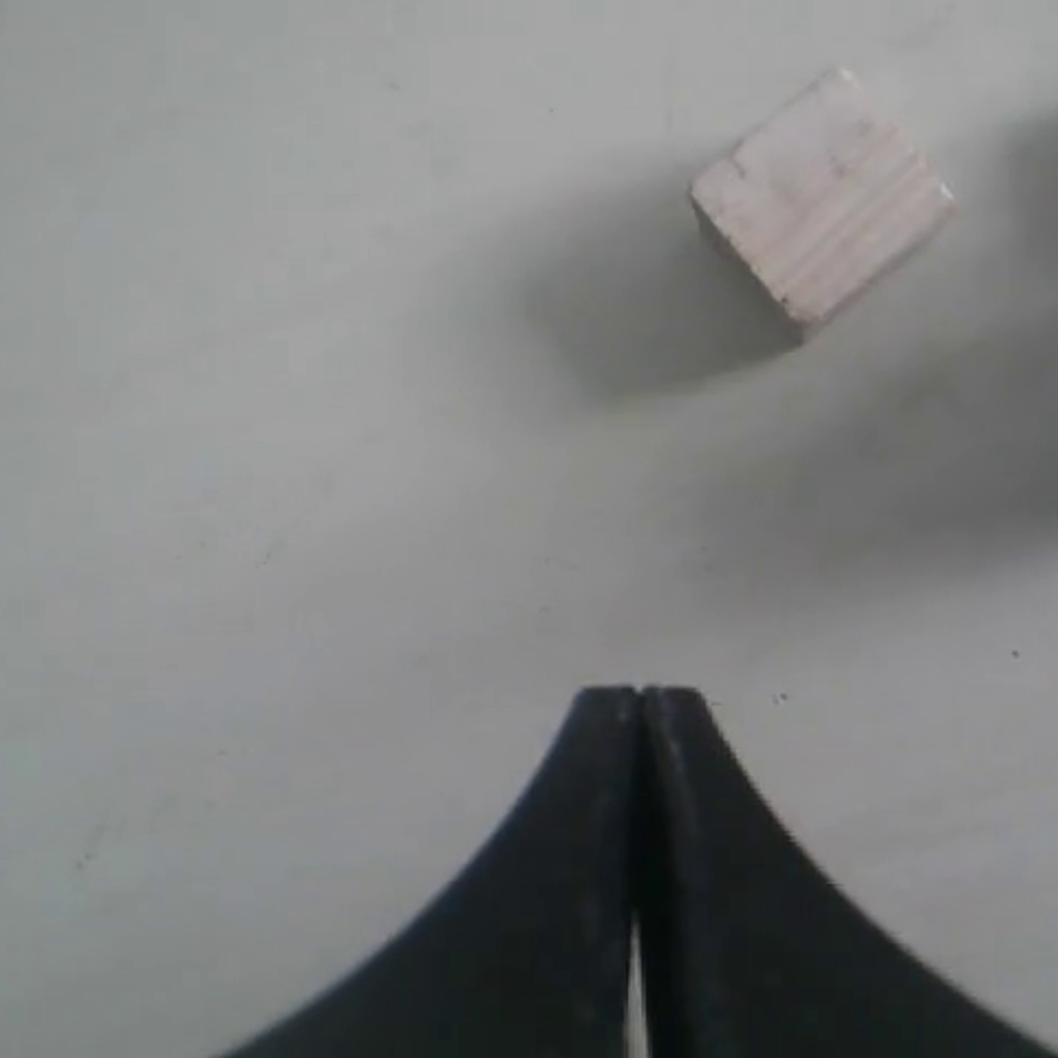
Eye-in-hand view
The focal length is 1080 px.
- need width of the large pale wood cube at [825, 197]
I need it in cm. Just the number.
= 5.0
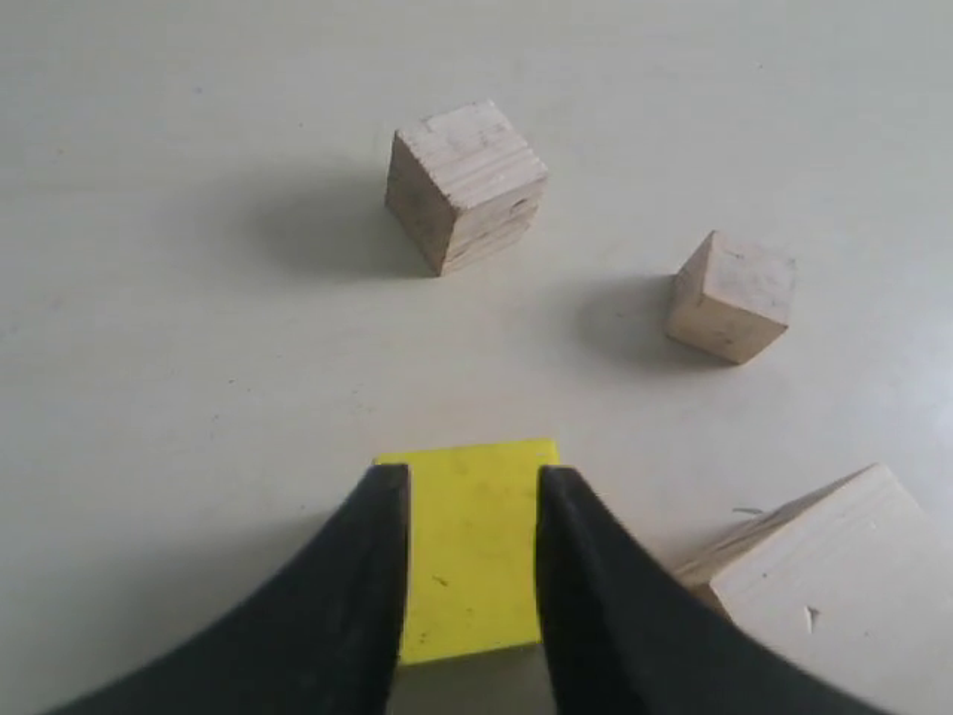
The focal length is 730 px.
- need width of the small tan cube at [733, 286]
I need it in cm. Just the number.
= 5.7
